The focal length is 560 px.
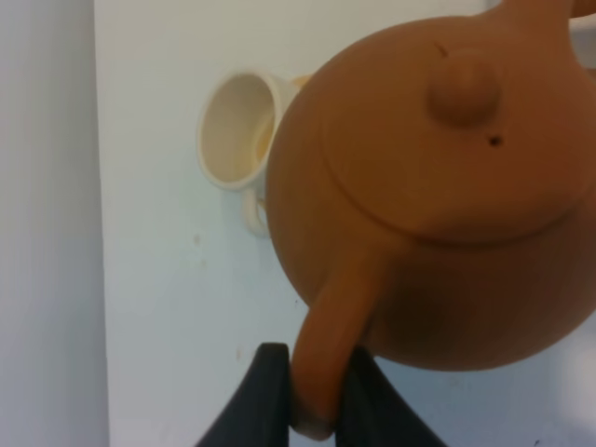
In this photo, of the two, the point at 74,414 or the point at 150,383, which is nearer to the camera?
the point at 150,383

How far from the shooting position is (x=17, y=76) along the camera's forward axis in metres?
0.407

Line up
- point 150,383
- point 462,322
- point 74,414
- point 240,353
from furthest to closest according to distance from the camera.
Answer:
point 74,414 > point 150,383 > point 240,353 > point 462,322

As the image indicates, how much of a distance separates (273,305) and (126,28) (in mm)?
232

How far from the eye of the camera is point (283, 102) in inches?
9.14

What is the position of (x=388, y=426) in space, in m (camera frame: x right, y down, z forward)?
(0.013, 0.030, 0.087)

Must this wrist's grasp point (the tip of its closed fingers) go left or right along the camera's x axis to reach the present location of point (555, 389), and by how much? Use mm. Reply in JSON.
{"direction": "right", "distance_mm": 81}

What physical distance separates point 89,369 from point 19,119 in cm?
18.3

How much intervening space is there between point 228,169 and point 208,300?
8.3 centimetres

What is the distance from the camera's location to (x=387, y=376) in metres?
0.232

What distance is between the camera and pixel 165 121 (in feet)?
1.148

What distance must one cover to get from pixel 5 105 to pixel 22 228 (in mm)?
87

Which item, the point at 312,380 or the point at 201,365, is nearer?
the point at 312,380

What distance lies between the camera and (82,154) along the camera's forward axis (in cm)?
42.7

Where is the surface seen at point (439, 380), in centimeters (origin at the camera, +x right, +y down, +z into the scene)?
(5.2, 5.8, 21.7)

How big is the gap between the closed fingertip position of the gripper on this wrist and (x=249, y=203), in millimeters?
130

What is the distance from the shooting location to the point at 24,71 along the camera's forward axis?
411 millimetres

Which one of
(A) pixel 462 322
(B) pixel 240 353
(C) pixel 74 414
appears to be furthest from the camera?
(C) pixel 74 414

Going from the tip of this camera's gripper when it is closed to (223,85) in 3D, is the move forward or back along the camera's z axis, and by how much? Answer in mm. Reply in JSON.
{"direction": "forward", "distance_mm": 133}

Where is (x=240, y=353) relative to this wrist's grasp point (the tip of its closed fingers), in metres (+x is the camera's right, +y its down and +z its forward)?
(-0.035, 0.034, 0.165)

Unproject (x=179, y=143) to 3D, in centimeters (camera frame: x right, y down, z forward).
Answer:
(-7.4, -5.0, 33.9)

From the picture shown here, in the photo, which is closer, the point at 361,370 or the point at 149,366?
the point at 361,370

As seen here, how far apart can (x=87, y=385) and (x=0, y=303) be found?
80 millimetres

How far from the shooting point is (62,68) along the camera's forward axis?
43.0 cm

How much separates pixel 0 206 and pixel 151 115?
0.412ft

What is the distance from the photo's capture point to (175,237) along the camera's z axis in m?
0.333

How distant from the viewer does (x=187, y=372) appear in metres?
0.315
